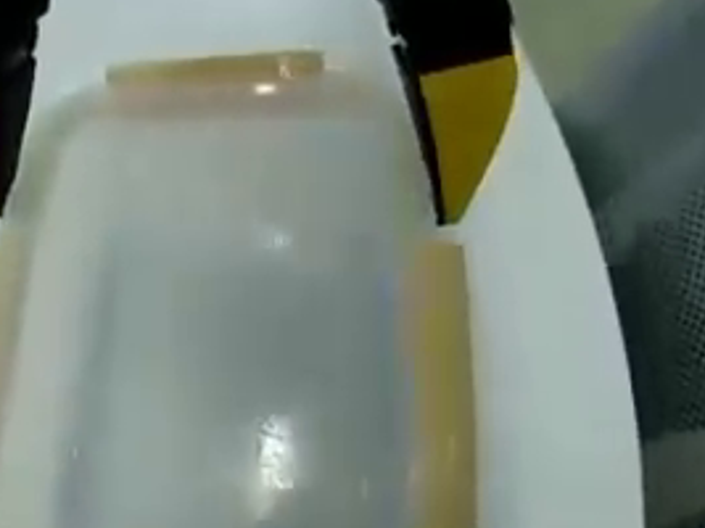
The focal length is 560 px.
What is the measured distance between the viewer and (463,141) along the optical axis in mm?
116

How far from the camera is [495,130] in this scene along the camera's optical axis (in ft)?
0.376

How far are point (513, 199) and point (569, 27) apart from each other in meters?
1.488

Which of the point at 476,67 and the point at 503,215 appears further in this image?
the point at 503,215

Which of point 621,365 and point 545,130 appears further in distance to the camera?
point 545,130

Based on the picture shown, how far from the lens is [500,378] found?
0.189 metres

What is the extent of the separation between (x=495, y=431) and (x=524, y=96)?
153mm

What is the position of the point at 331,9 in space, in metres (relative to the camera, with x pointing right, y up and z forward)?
(-0.004, 0.130, 0.269)

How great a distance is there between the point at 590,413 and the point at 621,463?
0.074 feet

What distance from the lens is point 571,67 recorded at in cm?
135.5

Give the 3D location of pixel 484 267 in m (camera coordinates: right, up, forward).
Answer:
(0.050, -0.001, 0.207)

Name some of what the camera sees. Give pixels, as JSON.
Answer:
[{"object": "clear plastic food container", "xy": [207, 442]}]

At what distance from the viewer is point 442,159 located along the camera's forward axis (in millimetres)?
119

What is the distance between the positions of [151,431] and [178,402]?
1.2 centimetres

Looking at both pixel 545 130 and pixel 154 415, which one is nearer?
pixel 154 415

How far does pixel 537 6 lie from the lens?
1459 mm

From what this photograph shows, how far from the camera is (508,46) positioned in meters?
0.101

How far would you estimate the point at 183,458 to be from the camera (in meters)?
0.158
